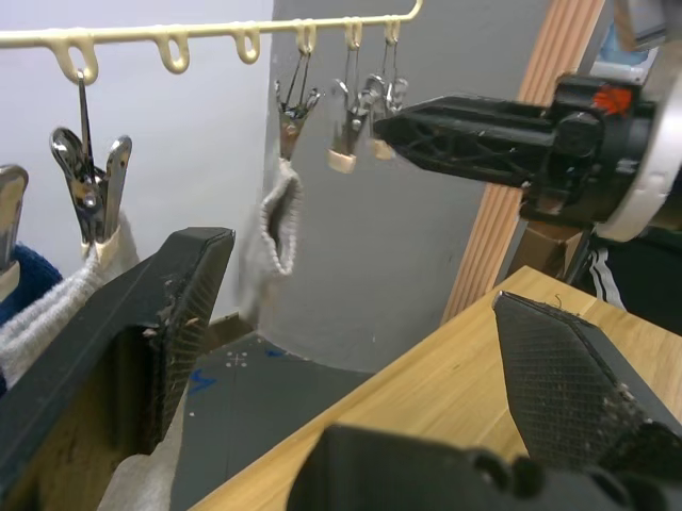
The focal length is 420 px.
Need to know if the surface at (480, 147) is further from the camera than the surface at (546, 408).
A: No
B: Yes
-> B
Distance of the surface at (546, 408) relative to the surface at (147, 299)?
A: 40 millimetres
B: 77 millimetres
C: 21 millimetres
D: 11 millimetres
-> B
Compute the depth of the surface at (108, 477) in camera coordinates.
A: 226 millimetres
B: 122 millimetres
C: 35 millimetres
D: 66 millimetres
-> D
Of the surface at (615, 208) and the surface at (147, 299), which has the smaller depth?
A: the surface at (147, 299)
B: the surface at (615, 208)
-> A
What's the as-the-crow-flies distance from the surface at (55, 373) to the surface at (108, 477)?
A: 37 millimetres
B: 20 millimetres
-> B
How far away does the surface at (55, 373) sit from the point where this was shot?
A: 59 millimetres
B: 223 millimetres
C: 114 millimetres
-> A
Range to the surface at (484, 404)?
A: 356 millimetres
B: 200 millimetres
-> A
